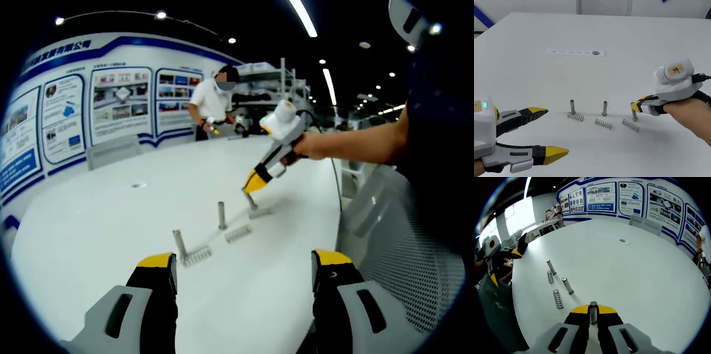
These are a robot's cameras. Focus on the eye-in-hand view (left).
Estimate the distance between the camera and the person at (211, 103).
141.5 cm
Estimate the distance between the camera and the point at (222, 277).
19.4 cm
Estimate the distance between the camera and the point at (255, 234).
28.6 cm
